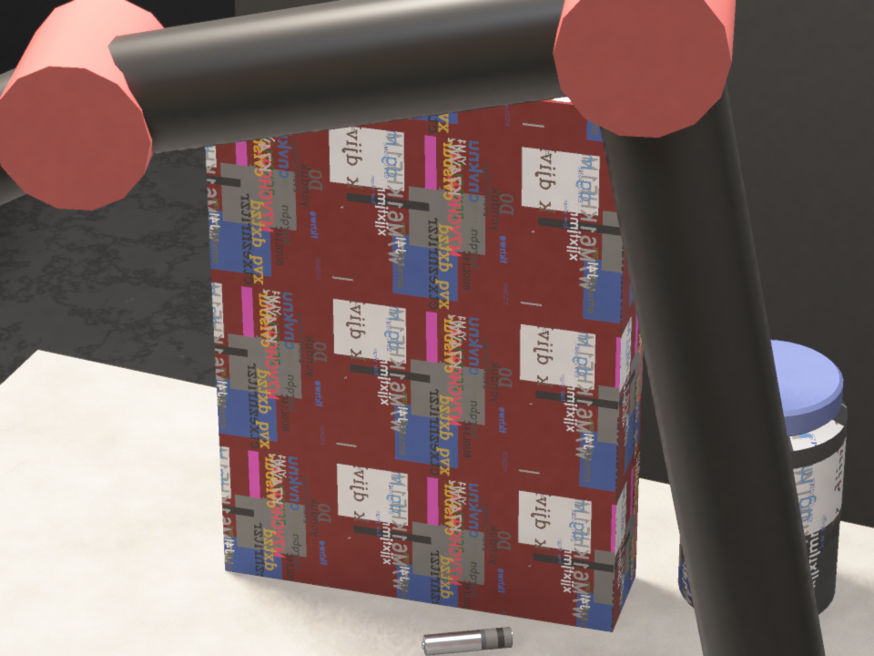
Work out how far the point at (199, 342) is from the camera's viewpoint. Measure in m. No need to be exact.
About 3.4 meters

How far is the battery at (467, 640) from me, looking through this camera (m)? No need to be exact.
About 1.5 meters

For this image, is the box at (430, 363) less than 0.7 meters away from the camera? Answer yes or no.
No

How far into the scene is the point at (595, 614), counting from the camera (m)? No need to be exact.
About 1.6 meters

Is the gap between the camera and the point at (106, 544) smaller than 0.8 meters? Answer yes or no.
No

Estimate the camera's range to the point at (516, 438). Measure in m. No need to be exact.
About 1.5 meters

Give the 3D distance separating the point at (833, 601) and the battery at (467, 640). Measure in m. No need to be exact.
About 0.2 meters

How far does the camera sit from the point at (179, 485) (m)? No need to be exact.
About 1.7 meters

